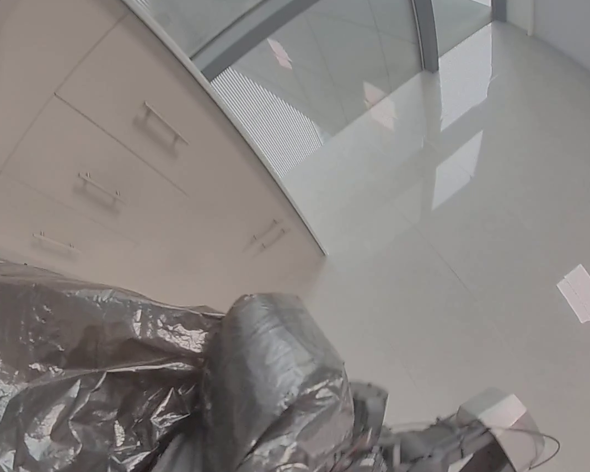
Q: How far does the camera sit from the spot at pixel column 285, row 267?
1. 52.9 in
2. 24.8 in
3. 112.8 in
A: 1.
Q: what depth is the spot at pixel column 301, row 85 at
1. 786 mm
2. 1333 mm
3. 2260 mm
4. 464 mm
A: 2.
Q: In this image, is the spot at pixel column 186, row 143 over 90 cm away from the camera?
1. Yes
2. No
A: 2.
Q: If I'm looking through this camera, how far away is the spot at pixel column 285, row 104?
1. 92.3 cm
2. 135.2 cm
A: 2.
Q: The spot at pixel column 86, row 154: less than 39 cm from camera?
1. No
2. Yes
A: 1.
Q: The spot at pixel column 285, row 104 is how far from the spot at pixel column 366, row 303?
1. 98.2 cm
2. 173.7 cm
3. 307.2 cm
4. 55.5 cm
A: 1.
